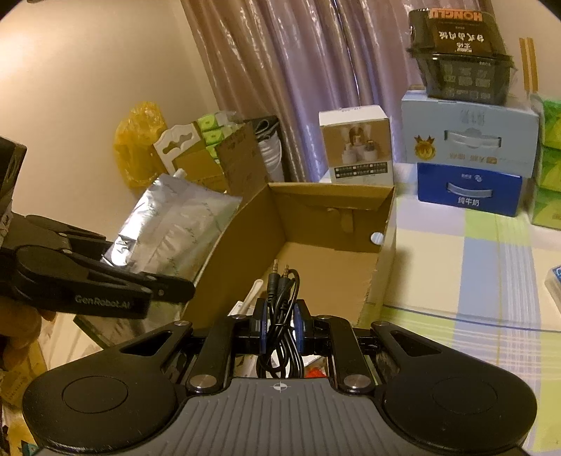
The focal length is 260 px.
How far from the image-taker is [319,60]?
122.6 centimetres

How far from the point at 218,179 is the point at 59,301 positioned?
42.47 inches

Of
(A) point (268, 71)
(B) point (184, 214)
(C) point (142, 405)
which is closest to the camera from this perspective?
(C) point (142, 405)

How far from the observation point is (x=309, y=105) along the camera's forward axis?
1.44 metres

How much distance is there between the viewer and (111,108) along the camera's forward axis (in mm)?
1151

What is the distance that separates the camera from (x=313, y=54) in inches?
47.65

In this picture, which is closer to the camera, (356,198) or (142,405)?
(142,405)

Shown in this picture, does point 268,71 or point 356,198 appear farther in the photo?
point 268,71

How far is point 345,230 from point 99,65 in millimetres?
1619

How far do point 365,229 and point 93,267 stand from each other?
0.37 m

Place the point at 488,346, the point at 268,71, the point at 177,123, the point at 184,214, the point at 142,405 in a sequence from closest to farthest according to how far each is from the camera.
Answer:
1. the point at 142,405
2. the point at 184,214
3. the point at 488,346
4. the point at 268,71
5. the point at 177,123

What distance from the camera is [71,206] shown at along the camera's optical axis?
42.69 inches

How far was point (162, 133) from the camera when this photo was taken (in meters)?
1.24

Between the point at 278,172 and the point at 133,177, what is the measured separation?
35.07 inches

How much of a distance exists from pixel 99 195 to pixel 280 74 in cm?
127.1

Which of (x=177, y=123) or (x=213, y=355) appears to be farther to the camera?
(x=177, y=123)

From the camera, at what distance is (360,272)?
403 millimetres

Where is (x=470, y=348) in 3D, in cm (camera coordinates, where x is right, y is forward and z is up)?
(24.2, 24.8, -13.5)

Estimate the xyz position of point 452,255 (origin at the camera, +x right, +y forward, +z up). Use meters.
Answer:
(0.287, 0.370, -0.021)

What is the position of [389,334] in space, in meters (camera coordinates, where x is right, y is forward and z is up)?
(0.037, 0.079, -0.031)

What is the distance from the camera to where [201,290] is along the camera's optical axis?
1.088ft

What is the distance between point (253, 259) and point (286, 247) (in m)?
0.09

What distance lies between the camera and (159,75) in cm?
136.3
